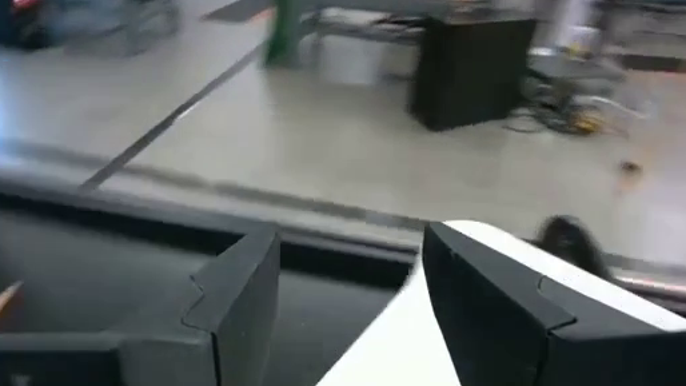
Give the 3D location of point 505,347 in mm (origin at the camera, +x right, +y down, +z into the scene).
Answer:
(26, 25, 73)

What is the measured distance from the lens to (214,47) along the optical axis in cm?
300.0

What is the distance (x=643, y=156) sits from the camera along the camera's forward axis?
2.249 metres

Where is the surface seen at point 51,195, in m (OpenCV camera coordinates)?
(-0.240, 0.002, 0.343)

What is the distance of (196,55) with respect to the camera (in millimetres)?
2872

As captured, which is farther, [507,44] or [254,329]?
[507,44]

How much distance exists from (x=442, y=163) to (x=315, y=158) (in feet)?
1.939

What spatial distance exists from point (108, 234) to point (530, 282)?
1.100ft

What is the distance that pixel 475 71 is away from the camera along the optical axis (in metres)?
2.155

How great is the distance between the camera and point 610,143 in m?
2.325

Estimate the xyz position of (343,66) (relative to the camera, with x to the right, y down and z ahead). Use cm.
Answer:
(0.3, -85.1, 287.4)

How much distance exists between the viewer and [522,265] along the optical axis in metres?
0.083

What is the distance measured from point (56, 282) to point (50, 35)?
3.293m

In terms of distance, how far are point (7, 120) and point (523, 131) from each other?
8.741ft

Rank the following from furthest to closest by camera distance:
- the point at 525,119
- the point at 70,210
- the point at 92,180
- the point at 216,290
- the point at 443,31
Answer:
the point at 525,119, the point at 443,31, the point at 92,180, the point at 70,210, the point at 216,290

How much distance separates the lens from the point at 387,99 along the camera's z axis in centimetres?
254.6

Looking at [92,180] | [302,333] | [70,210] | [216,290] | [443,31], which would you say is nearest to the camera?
[216,290]

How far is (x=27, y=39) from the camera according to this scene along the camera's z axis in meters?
2.656

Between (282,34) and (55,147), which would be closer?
(55,147)

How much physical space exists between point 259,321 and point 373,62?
3.040 m

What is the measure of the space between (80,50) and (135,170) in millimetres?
1622

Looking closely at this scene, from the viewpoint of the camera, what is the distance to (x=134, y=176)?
5.842 ft

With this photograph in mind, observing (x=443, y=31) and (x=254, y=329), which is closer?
(x=254, y=329)
